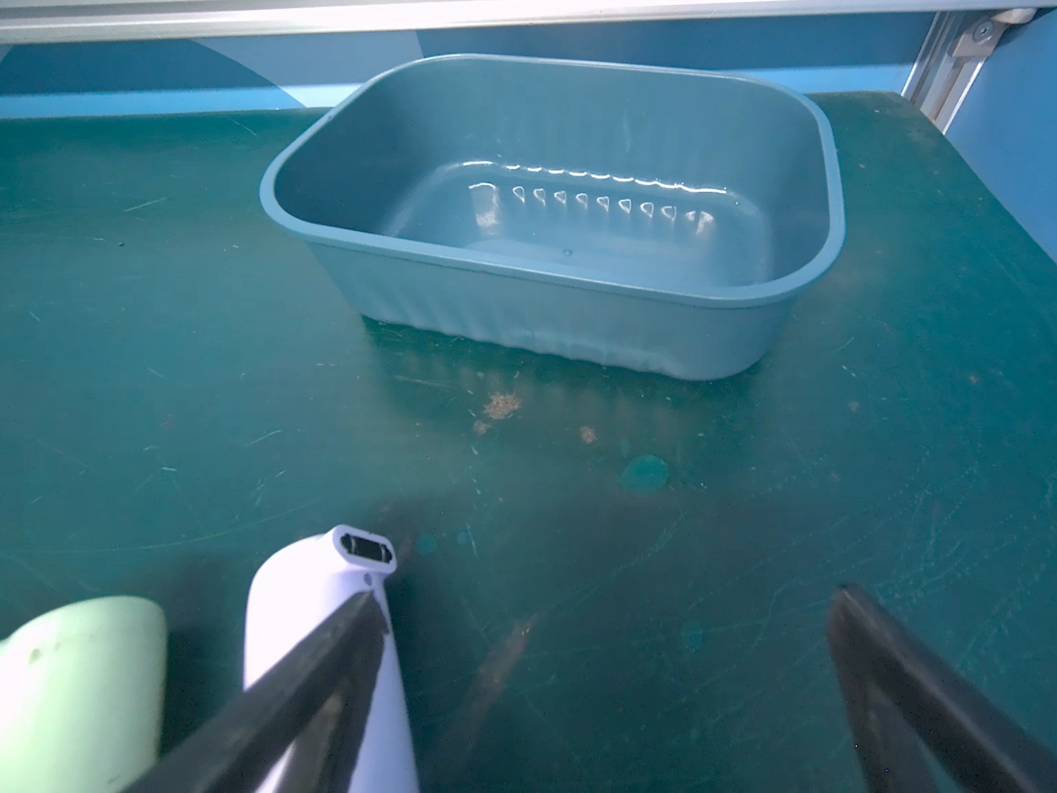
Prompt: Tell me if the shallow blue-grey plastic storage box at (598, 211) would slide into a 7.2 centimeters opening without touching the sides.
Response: No

